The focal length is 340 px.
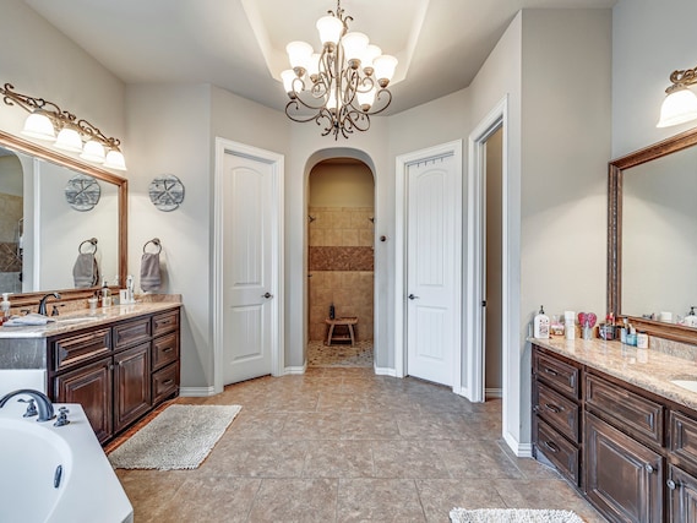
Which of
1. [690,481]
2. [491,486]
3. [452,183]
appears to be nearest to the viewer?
[690,481]

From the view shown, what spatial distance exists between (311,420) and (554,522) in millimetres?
1702

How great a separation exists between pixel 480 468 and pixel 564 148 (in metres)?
2.13

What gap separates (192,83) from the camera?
3312 millimetres

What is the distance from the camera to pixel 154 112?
131 inches

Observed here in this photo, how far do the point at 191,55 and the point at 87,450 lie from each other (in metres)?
2.93

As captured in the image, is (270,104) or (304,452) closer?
(304,452)

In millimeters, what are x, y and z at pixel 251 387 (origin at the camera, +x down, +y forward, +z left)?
(1283, 3466, 982)

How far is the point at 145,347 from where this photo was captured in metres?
2.77

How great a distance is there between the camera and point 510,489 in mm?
1905

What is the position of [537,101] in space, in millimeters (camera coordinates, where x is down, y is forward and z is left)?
(-1064, 2246, -1253)

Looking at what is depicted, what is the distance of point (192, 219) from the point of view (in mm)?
3292

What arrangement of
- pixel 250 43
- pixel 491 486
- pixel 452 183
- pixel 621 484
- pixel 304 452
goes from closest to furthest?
pixel 621 484
pixel 491 486
pixel 304 452
pixel 250 43
pixel 452 183

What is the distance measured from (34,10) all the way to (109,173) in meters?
1.18

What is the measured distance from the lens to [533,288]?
2.24 metres

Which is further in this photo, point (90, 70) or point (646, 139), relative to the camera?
point (90, 70)

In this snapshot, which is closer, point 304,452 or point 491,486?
point 491,486

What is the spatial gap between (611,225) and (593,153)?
49 cm

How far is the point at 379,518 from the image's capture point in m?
1.69

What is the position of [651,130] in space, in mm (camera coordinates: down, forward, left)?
(-767, 1976, -1772)

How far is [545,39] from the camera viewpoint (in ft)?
7.39

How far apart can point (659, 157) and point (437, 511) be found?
2293 mm

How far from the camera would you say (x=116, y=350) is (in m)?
2.44
